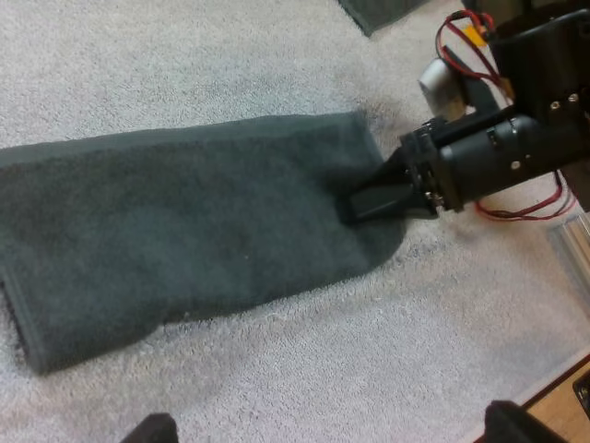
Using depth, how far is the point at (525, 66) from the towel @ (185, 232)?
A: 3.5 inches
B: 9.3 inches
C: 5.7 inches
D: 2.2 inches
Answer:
B: 9.3 inches
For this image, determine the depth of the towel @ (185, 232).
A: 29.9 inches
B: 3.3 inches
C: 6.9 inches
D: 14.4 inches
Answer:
D: 14.4 inches
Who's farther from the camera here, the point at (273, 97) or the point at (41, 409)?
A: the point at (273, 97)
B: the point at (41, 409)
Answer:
A: the point at (273, 97)
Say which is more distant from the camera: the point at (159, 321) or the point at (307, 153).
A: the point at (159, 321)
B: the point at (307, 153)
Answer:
B: the point at (307, 153)
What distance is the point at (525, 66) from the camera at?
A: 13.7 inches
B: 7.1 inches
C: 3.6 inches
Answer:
A: 13.7 inches
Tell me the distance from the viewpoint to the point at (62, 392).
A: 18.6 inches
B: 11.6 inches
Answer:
B: 11.6 inches
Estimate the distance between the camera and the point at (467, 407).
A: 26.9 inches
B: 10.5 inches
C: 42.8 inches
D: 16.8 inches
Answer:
D: 16.8 inches
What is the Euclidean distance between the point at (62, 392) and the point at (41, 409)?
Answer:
0.5 inches
